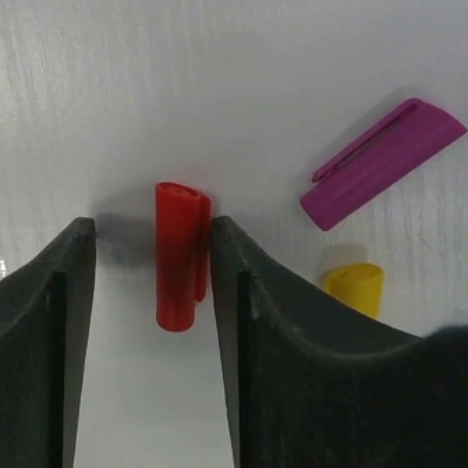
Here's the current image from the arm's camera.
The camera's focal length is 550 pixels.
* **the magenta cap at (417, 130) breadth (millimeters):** 14
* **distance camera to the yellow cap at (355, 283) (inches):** 5.6
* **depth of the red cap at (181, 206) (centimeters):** 14.3
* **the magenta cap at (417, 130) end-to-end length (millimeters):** 39
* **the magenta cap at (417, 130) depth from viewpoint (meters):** 0.129
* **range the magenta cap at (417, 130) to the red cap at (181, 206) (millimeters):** 60
